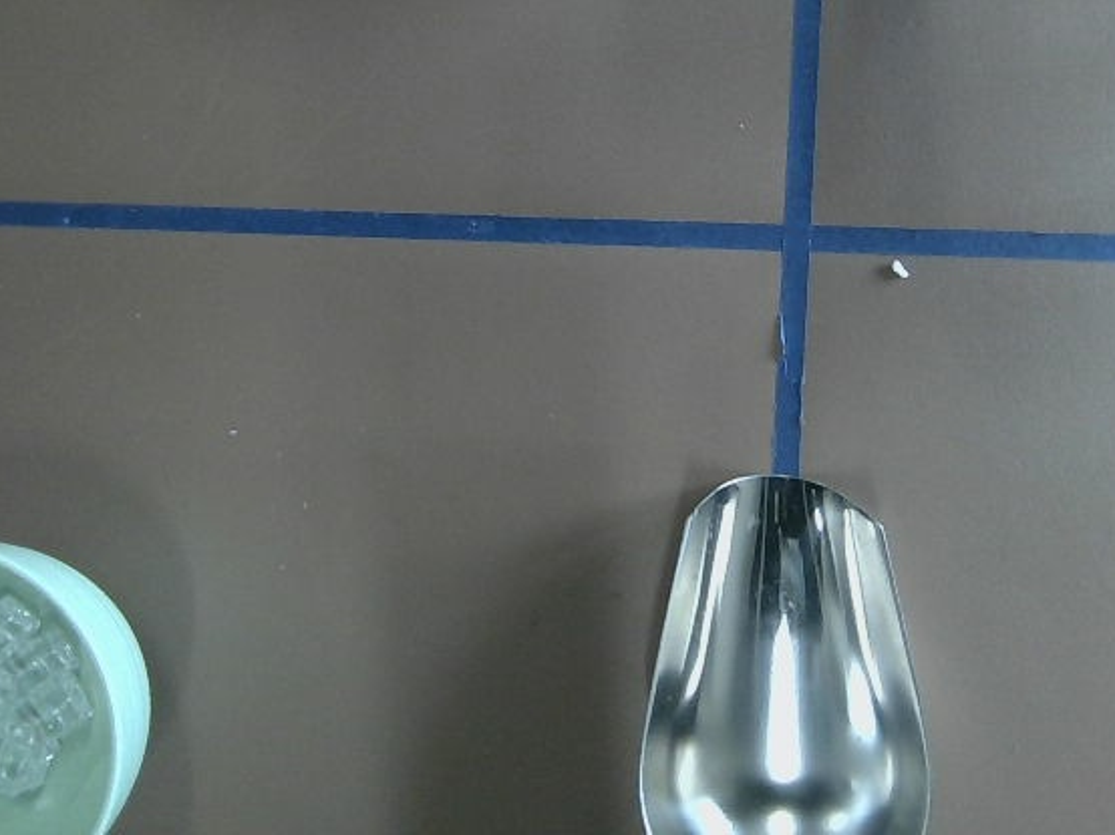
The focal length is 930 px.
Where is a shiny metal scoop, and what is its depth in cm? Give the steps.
Position in the image: (783, 713)
Endpoints: (659, 655), (906, 655)
Size in pixels = 906 − 659 = 247 px
Physical size ≈ 8.7 cm
Distance = focal length × physical size / size in pixels = 930 × 8.7 / 247 = 32.8 cm
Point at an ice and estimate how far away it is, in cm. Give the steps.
Position in the image: (37, 705)
Endpoints: (38, 618), (38, 789)
Size in pixels = 789 − 618 = 171 px
Physical size ≈ 6.3 cm
Distance = focal length × physical size / size in pixels = 930 × 6.3 / 171 = 34.3 cm
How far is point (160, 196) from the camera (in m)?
0.369
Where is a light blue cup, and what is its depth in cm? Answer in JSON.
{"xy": [83, 795], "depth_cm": 34.3}
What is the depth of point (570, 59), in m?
0.357
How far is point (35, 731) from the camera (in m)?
0.355
